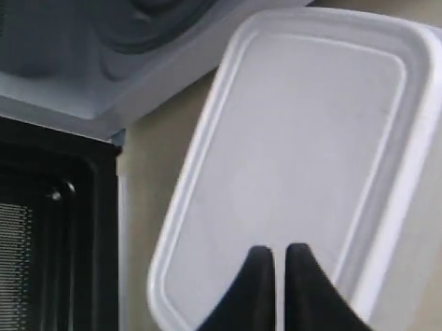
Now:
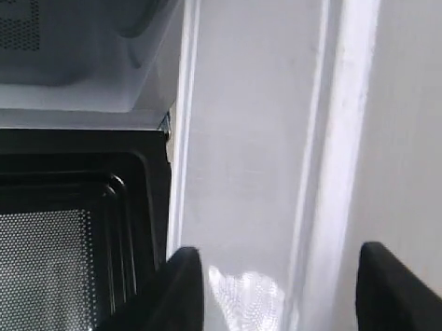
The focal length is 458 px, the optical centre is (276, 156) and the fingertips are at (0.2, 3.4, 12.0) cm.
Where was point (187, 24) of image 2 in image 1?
[226, 63]
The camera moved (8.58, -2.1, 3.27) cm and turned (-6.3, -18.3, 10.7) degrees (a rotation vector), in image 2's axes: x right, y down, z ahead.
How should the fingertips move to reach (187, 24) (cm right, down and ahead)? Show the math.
Match in image 1: (226, 63)
Lens distortion: small
Without the rotation = (226, 63) rotated by (6.3, 18.3, -10.7) degrees = (352, 5)
Parallax in x = 352 − 187 = 165 px
Pixels from centre = 352 − 276 = 76 px
Depth = (focal length × move right − pixels from centre × move ahead) ÷ parallax = (458 × 8.58 − 76 × 3.27) ÷ 165 = (3929.64 − 248.52) ÷ 165 = 3681.12 ÷ 165 = 22.3 cm
Right of the camera = (x − centre x) × depth ÷ focal length = (187 − 276) × 22.3 ÷ 458 = -4.3 cm
Down from the camera = (y − centre y) × depth ÷ focal length = (24 − 156) × 22.3 ÷ 458 = -6.4 cm
Offset = (right, down, depth) − fingertips = (-4.3, -6.4, 22.3) − (0.2, 3.4, 12.0) = (-4.5, -9.8, 10.3) cm
Is that point where the fingertips would close? no
